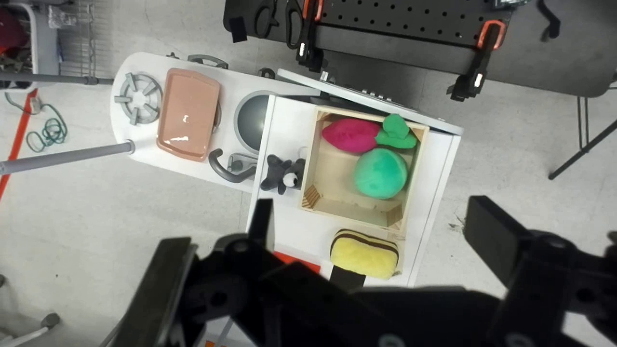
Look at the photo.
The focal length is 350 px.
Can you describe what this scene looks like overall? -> The camera looks down past black gripper parts at a white surface holding a light wooden box with colourful soft toys in it. Beside it is what looks like a small toy kitchen with a stove burner and a sink, and a dark pegboard panel is at the top. The floor around them is pale and scuffed.
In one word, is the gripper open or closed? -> Open
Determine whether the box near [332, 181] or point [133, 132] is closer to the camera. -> the box near [332, 181]
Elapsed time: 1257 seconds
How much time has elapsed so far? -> 1257 seconds
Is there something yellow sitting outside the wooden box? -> Yes, there is.
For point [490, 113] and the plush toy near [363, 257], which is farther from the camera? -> point [490, 113]
